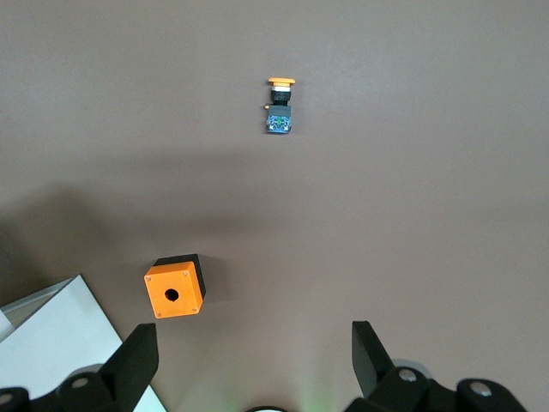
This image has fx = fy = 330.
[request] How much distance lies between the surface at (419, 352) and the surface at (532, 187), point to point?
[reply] Approximately 35.2 centimeters
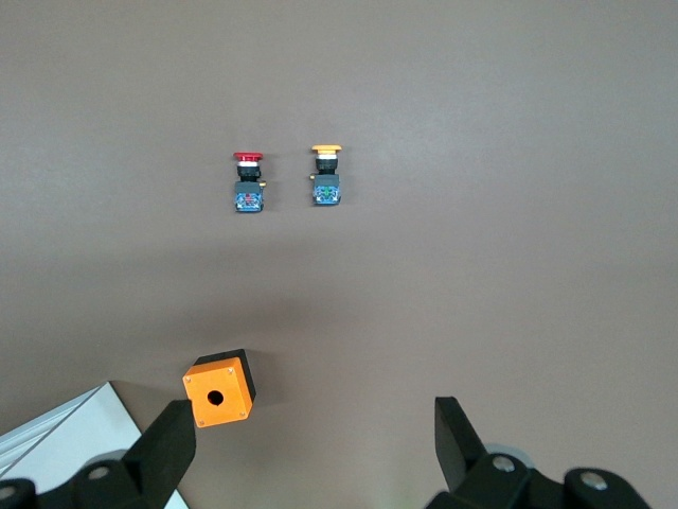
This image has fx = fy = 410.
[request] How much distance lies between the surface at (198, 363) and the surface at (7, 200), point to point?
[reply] Approximately 34.5 centimeters
